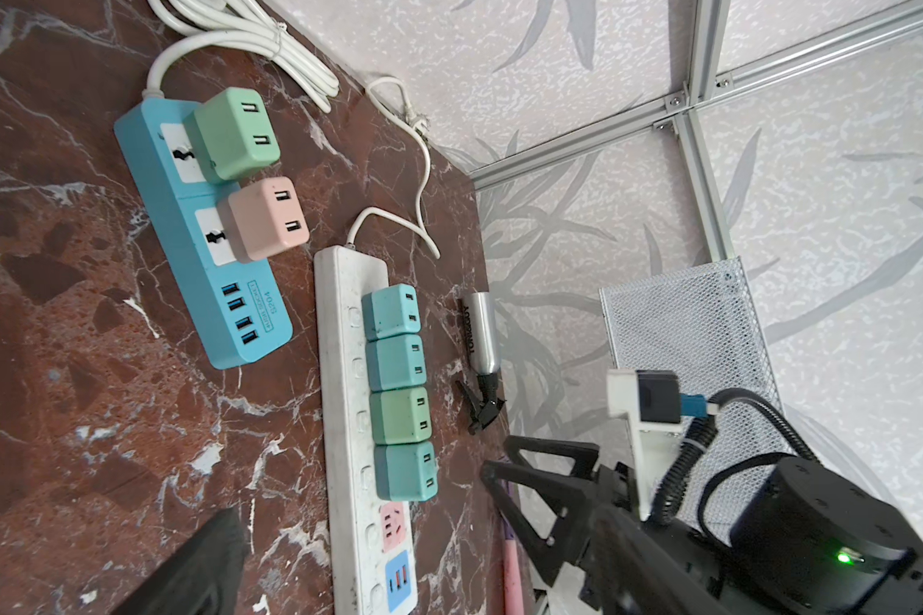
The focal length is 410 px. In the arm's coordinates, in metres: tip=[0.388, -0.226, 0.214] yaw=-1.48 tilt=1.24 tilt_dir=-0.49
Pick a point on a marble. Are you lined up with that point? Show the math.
Marble: pixel (16, 500)
Spot straight below the gripper: (36, 523)
Offset right in the picture ≈ -0.010 m
Offset up in the picture ≈ 0.009 m
Picture right, in the arm's axes = (cos(yaw), sin(yaw)) = (cos(-1.48), sin(-1.48)) = (0.091, -0.996)
Picture up, in the arm's axes = (-sin(yaw), cos(yaw)) = (0.996, 0.091)
Move = offset right × picture right + offset up × picture up = -0.010 × (0.091, -0.996) + 0.009 × (0.996, 0.091) = (0.008, 0.011) m
Target = tip + move = (0.388, -0.226) + (0.008, 0.011) = (0.396, -0.215) m
Length of the move = √(0.008² + 0.011²) = 0.014 m
Lined up (within 0.02 m)? 0.014 < 0.02, so yes
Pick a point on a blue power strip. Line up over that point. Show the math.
Blue power strip: pixel (231, 295)
Spot straight below the gripper: (36, 523)
Offset right in the picture ≈ 0.051 m
Offset up in the picture ≈ 0.121 m
Picture right, in the arm's axes = (cos(yaw), sin(yaw)) = (cos(-1.48), sin(-1.48)) = (0.091, -0.996)
Picture up, in the arm's axes = (-sin(yaw), cos(yaw)) = (0.996, 0.091)
Move = offset right × picture right + offset up × picture up = 0.051 × (0.091, -0.996) + 0.121 × (0.996, 0.091) = (0.125, -0.040) m
Target = tip + move = (0.388, -0.226) + (0.125, -0.040) = (0.513, -0.266) m
Length of the move = √(0.125² + (-0.040)²) = 0.131 m
Lined up before the move (within 0.02 m)? 0.131 ≥ 0.02, so no
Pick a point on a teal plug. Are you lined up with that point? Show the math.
Teal plug: pixel (406, 462)
Spot straight below the gripper: (36, 523)
Offset right in the picture ≈ 0.212 m
Offset up in the picture ≈ 0.036 m
Picture right, in the arm's axes = (cos(yaw), sin(yaw)) = (cos(-1.48), sin(-1.48)) = (0.091, -0.996)
Picture up, in the arm's axes = (-sin(yaw), cos(yaw)) = (0.996, 0.091)
Move = offset right × picture right + offset up × picture up = 0.212 × (0.091, -0.996) + 0.036 × (0.996, 0.091) = (0.055, -0.208) m
Target = tip + move = (0.388, -0.226) + (0.055, -0.208) = (0.443, -0.434) m
Length of the move = √(0.055² + (-0.208)²) = 0.215 m
Lined up (within 0.02 m)? 0.215 ≥ 0.02, so no
